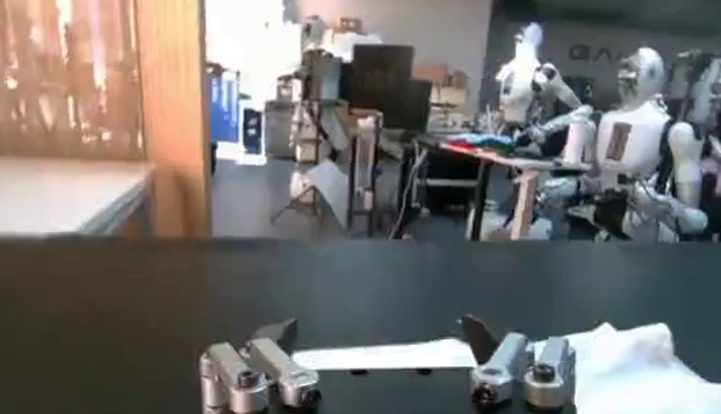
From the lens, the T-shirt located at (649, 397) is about 1 foot away.
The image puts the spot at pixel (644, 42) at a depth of 17 feet.
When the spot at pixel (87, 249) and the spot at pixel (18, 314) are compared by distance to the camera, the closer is the spot at pixel (18, 314).
